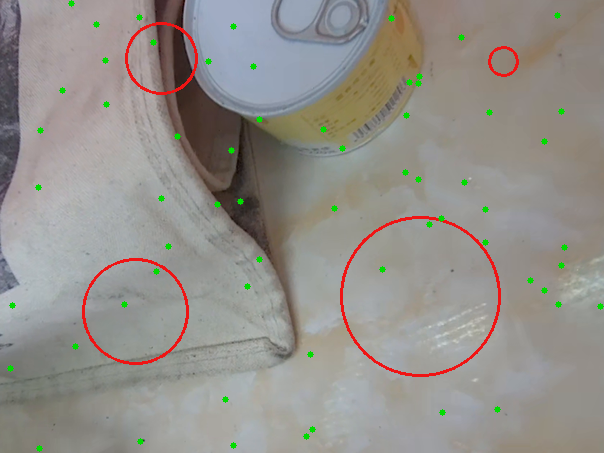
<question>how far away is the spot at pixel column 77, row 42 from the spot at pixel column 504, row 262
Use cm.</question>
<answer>about 19.5 cm</answer>
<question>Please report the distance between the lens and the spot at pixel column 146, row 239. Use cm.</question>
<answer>about 19.6 cm</answer>
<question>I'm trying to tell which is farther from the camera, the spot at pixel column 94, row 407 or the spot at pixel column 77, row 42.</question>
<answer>the spot at pixel column 94, row 407</answer>
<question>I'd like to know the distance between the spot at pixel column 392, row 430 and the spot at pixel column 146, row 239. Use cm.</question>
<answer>about 12.6 cm</answer>
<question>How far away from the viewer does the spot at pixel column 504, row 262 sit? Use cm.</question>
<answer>about 19.8 cm</answer>
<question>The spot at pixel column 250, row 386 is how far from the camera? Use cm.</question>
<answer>about 22.7 cm</answer>
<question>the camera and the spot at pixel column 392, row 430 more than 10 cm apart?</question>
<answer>yep</answer>
